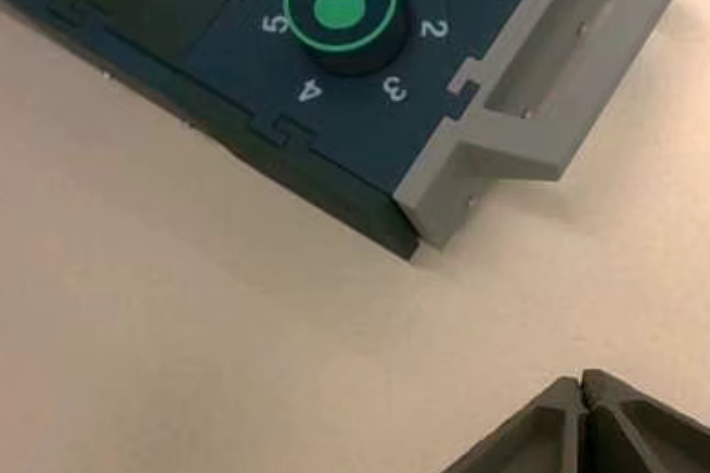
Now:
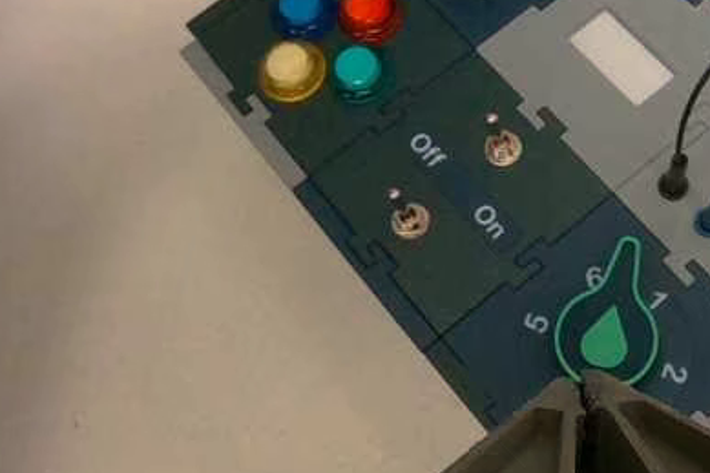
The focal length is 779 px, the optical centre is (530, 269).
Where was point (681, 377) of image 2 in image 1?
[442, 30]
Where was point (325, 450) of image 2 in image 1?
[133, 274]
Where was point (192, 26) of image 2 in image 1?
out of view
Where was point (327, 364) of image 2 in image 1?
[109, 189]
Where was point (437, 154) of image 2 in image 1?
out of view
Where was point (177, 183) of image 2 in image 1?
out of view
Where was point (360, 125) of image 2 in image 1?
out of view
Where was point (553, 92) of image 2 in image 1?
out of view
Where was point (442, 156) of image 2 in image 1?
out of view
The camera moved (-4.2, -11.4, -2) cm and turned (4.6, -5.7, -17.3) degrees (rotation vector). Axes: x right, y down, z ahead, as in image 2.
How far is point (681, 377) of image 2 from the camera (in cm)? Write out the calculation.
In image 1: (442, 30)
Lens distortion: small
Corrected for the turn = (442, 30) rotated by (-4.6, 5.7, 17.3) degrees = (584, 93)
Parallax in y = 93 − 377 = -284 px
Pixels from centre = 93 − 269 = -176 px
Depth = (focal length × move down − pixels from centre × move ahead) / parallax = (779 × (-11.4) − (-176) × (-2)) / (-284) = (-8880.6 − 352) / (-284) = -9232.6 / (-284) = 32.5 cm
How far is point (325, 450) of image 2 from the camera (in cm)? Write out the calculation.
In image 1: (133, 274)
Lens distortion: small
Corrected for the turn = (133, 274) rotated by (-4.6, 5.7, 17.3) degrees = (232, 232)
Parallax in y = 232 − 450 = -218 px
Pixels from centre = 232 − 269 = -37 px
Depth = (focal length × move down − pixels from centre × move ahead) / parallax = (779 × (-11.4) − (-37) × (-2)) / (-218) = (-8880.6 − 74) / (-218) = -8954.6 / (-218) = 41.1 cm
